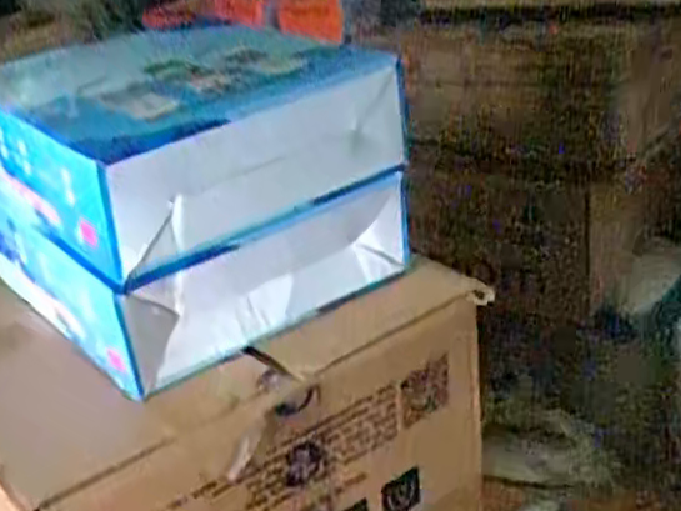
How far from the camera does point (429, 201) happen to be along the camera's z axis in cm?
68.8

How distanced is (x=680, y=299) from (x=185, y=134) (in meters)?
0.972

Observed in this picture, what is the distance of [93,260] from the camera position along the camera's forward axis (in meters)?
0.531

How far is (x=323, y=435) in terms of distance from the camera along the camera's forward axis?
56.4cm

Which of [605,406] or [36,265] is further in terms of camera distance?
[605,406]

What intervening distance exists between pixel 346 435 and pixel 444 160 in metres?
0.198

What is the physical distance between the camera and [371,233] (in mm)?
619

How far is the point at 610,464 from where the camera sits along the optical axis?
1.460 meters

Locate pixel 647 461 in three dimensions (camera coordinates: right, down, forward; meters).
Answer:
(0.496, 0.333, 1.440)

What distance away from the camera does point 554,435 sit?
4.836 ft

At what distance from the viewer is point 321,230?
0.606 m

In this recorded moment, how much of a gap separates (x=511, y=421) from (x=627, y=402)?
18.7 cm

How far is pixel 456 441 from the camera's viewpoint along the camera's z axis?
66.7 cm

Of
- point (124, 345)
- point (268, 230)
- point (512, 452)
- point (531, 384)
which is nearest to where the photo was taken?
point (124, 345)

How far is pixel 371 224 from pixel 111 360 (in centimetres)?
19.6

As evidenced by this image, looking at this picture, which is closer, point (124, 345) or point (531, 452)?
point (124, 345)

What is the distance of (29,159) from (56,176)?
0.056 metres

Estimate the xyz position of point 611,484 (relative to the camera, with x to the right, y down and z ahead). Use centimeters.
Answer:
(44.6, 37.6, 146.9)

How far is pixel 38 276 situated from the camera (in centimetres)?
63.4

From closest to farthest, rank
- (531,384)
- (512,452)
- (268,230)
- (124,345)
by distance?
(124,345) < (268,230) < (531,384) < (512,452)

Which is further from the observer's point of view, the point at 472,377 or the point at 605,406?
the point at 605,406

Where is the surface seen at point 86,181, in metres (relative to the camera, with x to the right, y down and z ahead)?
(-0.143, -0.042, 0.502)

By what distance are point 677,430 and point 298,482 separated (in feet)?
3.142
